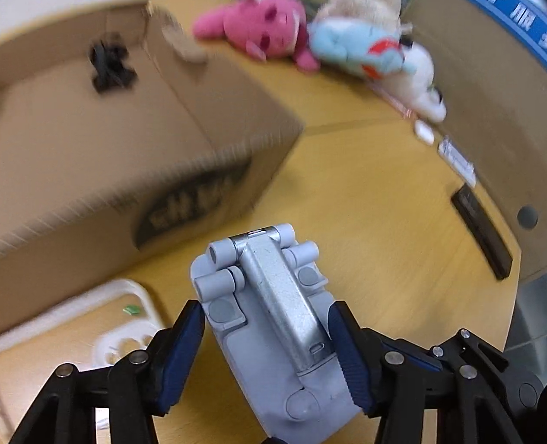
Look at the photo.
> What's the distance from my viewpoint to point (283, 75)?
0.34 m.
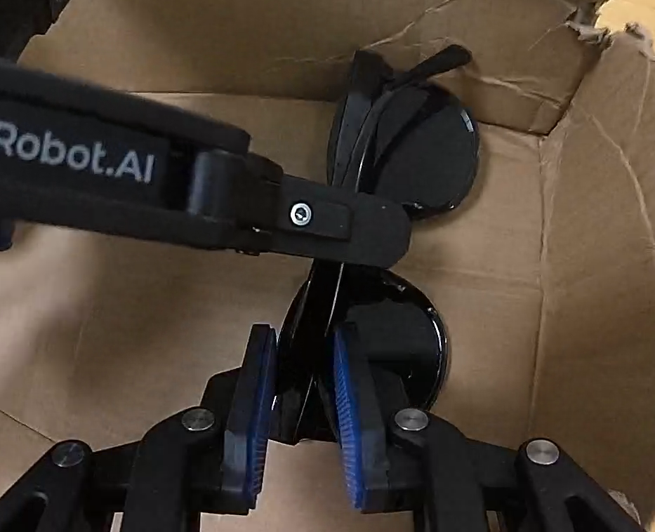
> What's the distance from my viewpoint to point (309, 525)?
0.14 m.
